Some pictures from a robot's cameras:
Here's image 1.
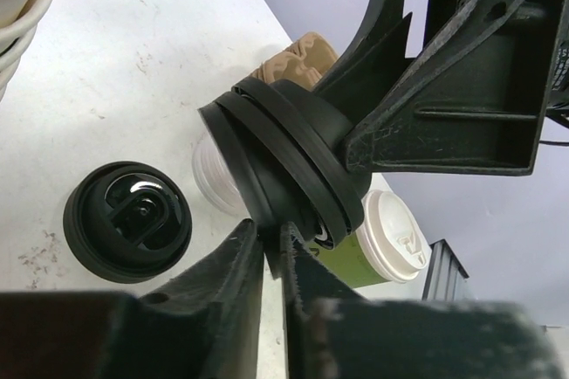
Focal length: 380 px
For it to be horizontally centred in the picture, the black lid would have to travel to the right.
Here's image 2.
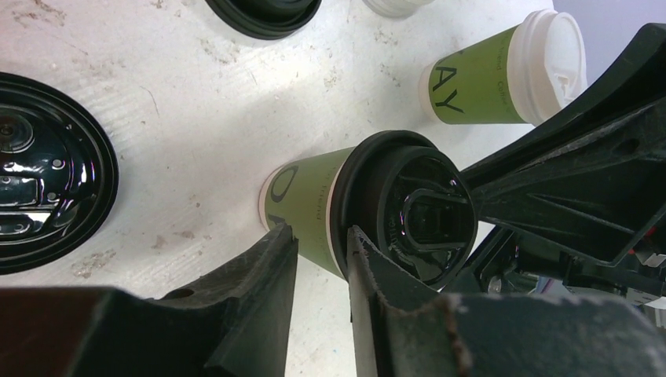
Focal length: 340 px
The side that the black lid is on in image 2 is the left.
